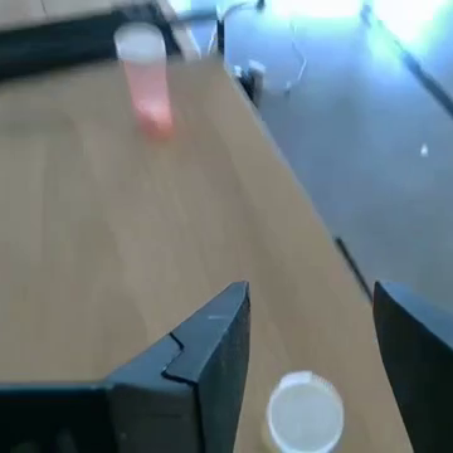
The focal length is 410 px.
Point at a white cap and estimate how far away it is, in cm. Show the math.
Position in the image: (303, 409)
Edges: (267, 412), (342, 412)
Span in pixels = 342 - 267 = 75 px
Actual span ~ 2.6 cm
Depth = focal length * actual span / span in pixels = 410 * 2.6 / 75 = 14.2 cm
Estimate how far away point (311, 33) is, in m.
2.006
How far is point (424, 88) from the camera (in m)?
1.884
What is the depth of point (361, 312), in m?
0.231
